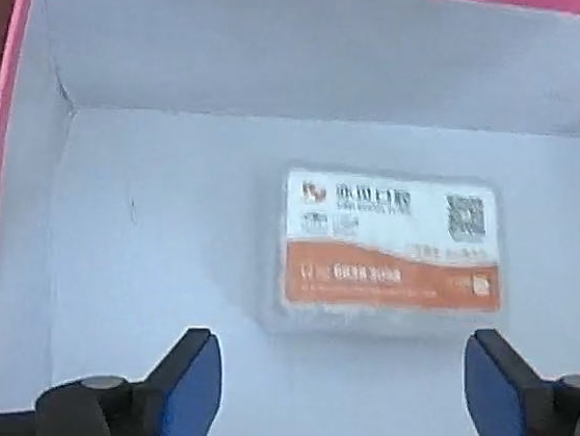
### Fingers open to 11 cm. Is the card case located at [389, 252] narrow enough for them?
yep

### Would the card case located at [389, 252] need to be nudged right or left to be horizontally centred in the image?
left

